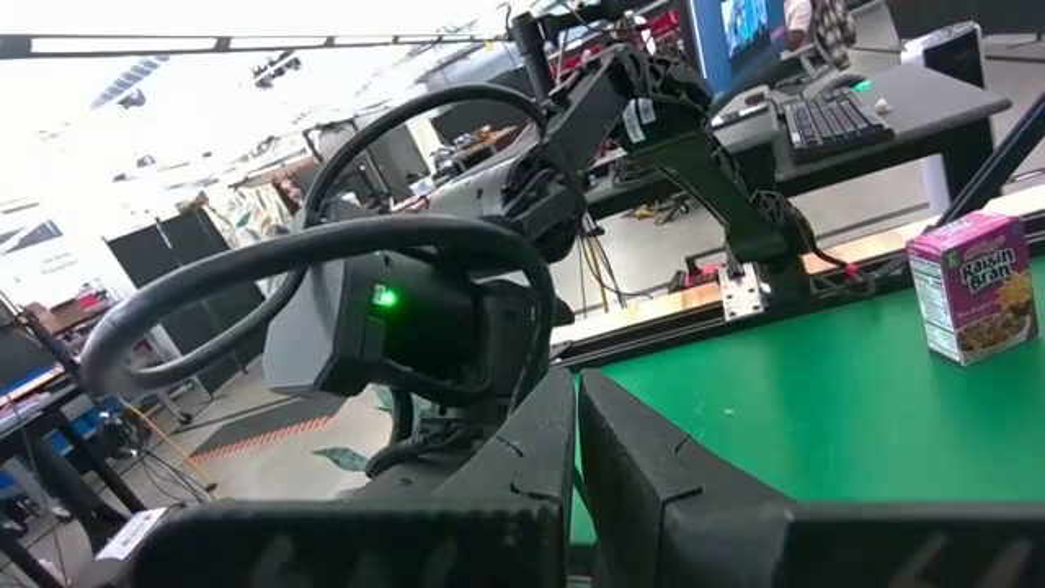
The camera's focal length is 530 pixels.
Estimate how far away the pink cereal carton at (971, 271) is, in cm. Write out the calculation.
Real size ≈ 12.7 cm
Endpoints: (961, 220), (989, 354)
Size in pixels = sqrt((989 - 961)^2 + (354 - 220)^2) = 137 px
Depth = focal length * real size / size in pixels = 530 * 12.7 / 137 = 49.1 cm
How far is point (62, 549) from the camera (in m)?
2.958
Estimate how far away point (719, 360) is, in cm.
66.0
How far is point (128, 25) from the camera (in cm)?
311.9
